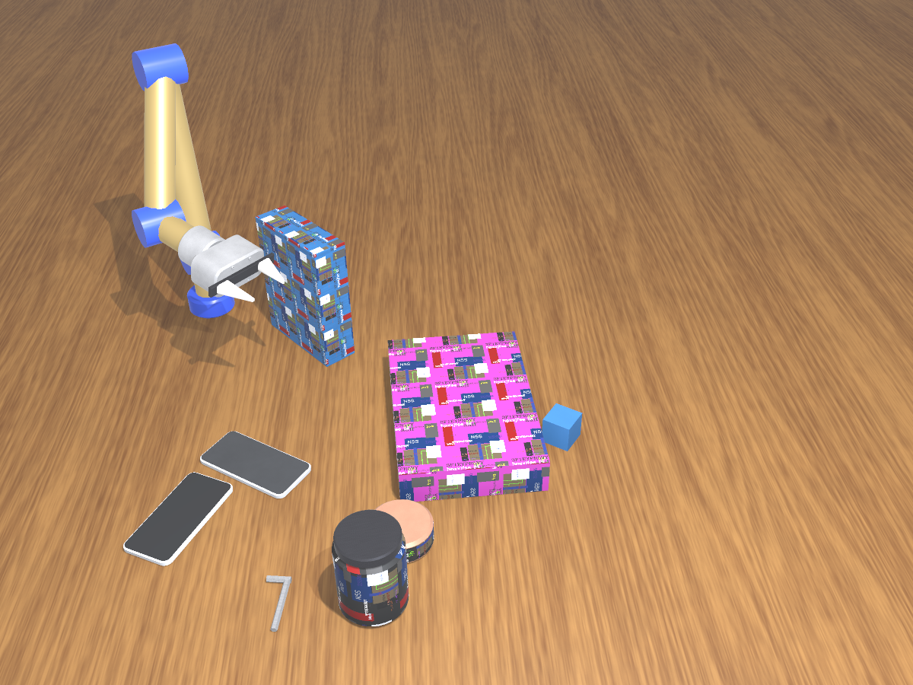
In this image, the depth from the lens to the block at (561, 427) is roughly 1.33 m.
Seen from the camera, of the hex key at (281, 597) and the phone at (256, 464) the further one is the phone.
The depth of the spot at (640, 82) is 2.50 m.
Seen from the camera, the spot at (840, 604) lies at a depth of 1.13 m.
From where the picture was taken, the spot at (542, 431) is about 1.35 m away.
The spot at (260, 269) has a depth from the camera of 1.38 m.
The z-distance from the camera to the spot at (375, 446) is 1.36 m.
